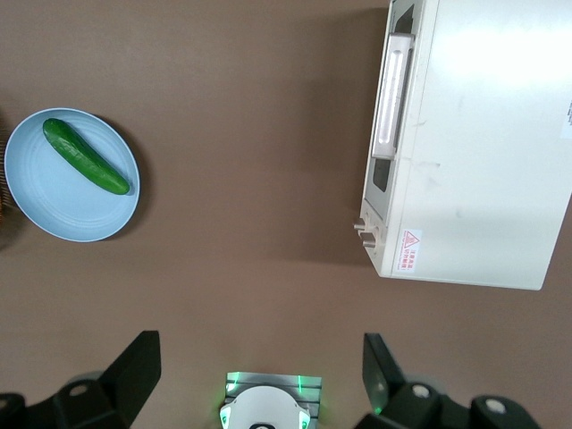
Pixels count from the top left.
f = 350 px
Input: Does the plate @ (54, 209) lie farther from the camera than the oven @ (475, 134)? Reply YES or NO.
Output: YES
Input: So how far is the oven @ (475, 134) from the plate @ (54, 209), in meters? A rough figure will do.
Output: I'd say 0.66 meters.
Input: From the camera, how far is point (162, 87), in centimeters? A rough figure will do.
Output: Depth: 56 centimeters.
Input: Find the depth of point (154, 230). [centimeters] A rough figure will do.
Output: It's roughly 62 centimeters from the lens.
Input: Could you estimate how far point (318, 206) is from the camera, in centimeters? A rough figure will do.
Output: Approximately 61 centimeters.
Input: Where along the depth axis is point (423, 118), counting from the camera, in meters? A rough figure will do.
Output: Depth: 0.37 meters.
